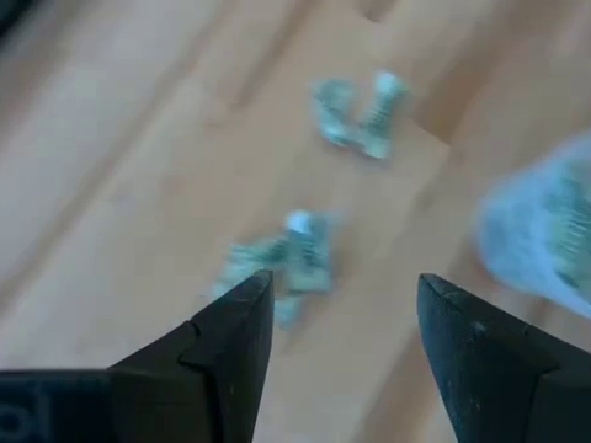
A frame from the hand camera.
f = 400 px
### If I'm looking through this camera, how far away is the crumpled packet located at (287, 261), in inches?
10.1

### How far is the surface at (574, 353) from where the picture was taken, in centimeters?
6.2

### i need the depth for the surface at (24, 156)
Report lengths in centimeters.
25.3

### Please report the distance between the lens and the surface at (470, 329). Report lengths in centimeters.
8.0

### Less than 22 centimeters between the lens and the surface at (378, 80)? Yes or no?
no

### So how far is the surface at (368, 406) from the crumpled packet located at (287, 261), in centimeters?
11.4

